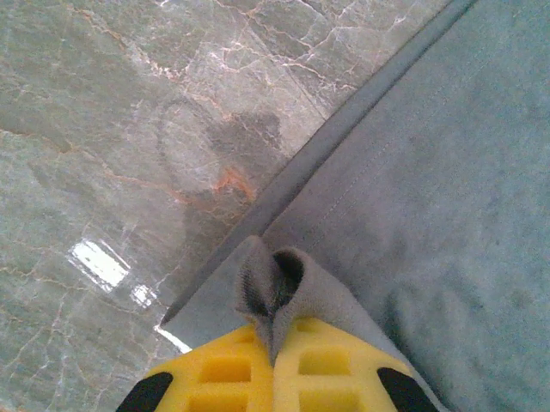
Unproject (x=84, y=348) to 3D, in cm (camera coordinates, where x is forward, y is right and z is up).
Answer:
(15.3, -8.5, -6.5)

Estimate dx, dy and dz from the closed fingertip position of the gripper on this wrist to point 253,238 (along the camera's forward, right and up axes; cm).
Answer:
(5.1, -0.8, 2.1)

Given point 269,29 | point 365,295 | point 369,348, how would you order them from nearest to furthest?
point 369,348 < point 269,29 < point 365,295

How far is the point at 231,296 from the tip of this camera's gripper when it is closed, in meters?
0.059

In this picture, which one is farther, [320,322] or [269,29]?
[269,29]

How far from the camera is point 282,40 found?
0.445ft

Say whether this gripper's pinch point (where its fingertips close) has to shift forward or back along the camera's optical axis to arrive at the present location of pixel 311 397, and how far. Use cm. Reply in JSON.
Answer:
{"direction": "back", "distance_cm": 3.6}

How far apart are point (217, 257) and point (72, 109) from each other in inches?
3.32

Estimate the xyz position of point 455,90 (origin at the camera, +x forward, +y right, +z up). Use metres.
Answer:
(0.144, 0.080, 0.050)

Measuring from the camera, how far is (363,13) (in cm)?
13.6

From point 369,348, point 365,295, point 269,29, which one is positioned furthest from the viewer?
point 365,295

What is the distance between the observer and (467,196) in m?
0.153

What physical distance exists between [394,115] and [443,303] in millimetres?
92

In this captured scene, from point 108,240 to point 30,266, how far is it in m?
0.036

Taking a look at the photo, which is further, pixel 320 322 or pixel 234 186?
pixel 234 186

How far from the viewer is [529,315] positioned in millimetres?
168

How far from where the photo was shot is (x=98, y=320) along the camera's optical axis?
0.151 meters

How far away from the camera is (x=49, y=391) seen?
156mm

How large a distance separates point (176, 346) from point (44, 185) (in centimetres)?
9.1

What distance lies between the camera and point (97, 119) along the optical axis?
0.136m

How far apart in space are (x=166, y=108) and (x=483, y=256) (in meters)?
0.158

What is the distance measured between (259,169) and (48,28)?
0.098 m

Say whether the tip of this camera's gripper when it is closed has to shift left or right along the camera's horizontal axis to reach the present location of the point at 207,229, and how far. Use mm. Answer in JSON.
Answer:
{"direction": "left", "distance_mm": 29}

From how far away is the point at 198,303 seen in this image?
5.90 inches

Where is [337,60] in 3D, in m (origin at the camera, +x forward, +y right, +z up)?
(0.139, 0.027, 0.060)

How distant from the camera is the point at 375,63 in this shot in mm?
140

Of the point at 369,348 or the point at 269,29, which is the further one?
the point at 269,29
